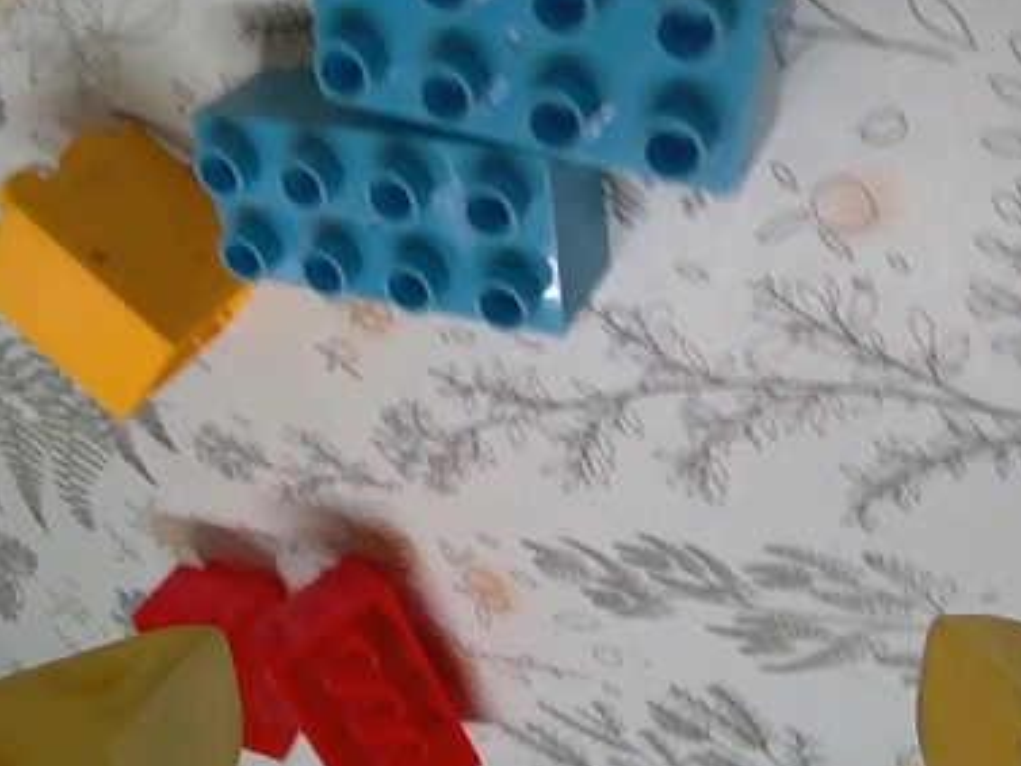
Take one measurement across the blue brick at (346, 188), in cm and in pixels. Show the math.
True span ≈ 6.7 cm
Edge pixels: (196, 160), (608, 239)
Span in pixels = √((608 − 196)² + (239 − 160)²) = 420 px
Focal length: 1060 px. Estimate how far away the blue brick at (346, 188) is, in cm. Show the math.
Depth = focal length × true span / span in pixels = 1060 × 6.7 / 420 = 16.9 cm
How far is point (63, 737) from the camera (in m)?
0.071
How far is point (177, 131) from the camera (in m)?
0.200
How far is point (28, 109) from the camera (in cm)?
21.4
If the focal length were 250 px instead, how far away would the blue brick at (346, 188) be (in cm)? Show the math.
Depth = focal length × true span / span in pixels = 250 × 6.7 / 420 = 4.0 cm
